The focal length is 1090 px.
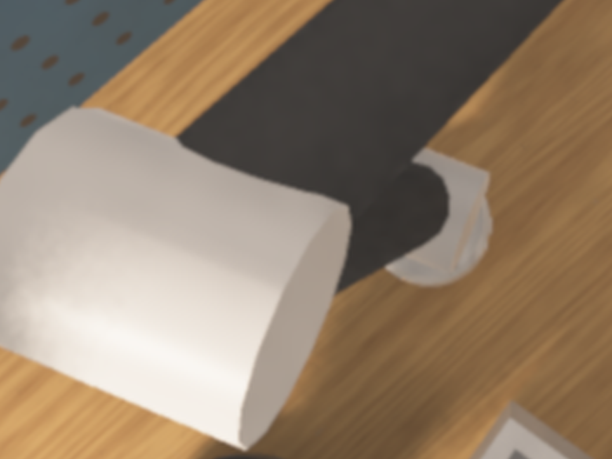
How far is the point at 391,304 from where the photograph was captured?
0.702 meters

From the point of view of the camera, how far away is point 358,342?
70.3 centimetres

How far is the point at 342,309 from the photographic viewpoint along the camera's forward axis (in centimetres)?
70.8

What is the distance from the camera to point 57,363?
24.7 cm

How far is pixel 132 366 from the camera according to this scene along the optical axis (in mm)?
234

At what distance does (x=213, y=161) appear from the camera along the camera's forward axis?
0.248 meters
